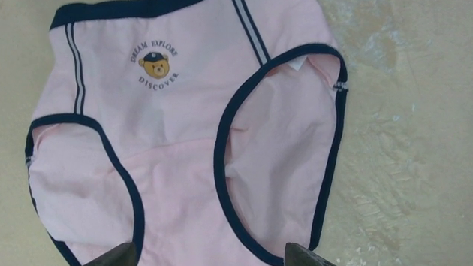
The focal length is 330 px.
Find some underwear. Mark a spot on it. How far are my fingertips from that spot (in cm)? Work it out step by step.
Where the fingertips would meet: at (208, 249), depth: about 14.6 cm
Underwear: at (187, 128), depth: about 25.4 cm
Forward = object depth - fingertip depth = 25.4 - 14.6 = 10.8 cm
Right of the fingertips: about -1.8 cm
Down from the fingertips: about -6.7 cm
Total distance = sqrt(forward^2 + right^2 + down^2) = sqrt(10.8^2 + (-1.8)^2 + (-6.7)^2) = 12.8 cm
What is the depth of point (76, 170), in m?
0.272
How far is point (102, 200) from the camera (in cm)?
25.6
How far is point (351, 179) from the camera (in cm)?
23.5
